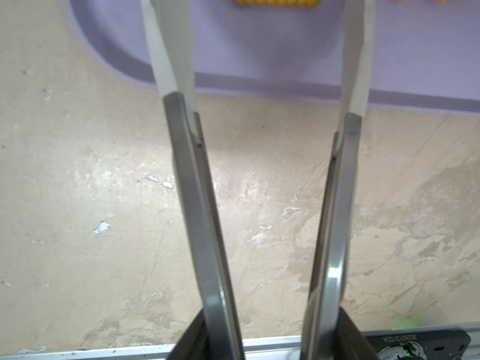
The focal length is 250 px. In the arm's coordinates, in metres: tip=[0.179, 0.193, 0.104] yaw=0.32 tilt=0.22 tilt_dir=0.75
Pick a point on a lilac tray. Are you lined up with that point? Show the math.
Lilac tray: pixel (479, 54)
Going straight down, the gripper lands at: (248, 207)
Error right in the picture ≈ 0.163 m
Error up in the picture ≈ 0.099 m
Picture right, in the arm's axes = (cos(yaw), sin(yaw)) = (cos(0.32), sin(0.32)) = (0.949, 0.315)
Picture up, in the arm's axes = (-sin(yaw), cos(yaw)) = (-0.315, 0.949)
Move = error right × picture right + error up × picture up = 0.163 × (0.949, 0.315) + 0.099 × (-0.315, 0.949) = (0.124, 0.145) m
Goal = tip + move = (0.179, 0.193) + (0.124, 0.145) = (0.303, 0.338) m
Length of the move = √(0.124² + 0.145²) = 0.191 m
Lined up (within 0.02 m)? 0.191 ≥ 0.02, so no
